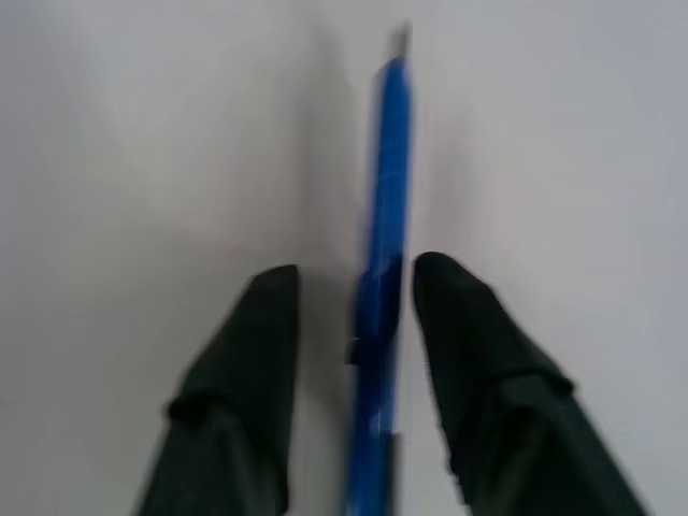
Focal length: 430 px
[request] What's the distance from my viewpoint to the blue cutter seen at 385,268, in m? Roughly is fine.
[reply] It's roughly 0.09 metres from the lens.
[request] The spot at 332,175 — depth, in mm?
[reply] Roughly 114 millimetres from the viewpoint.
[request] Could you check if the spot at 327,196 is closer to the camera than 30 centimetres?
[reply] yep
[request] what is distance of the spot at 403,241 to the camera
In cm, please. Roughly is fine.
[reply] About 9 centimetres from the camera.
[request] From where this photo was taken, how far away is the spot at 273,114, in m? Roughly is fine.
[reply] About 0.12 metres from the camera.
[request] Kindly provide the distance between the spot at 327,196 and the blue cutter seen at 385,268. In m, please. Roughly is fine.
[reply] Just about 0.03 metres.
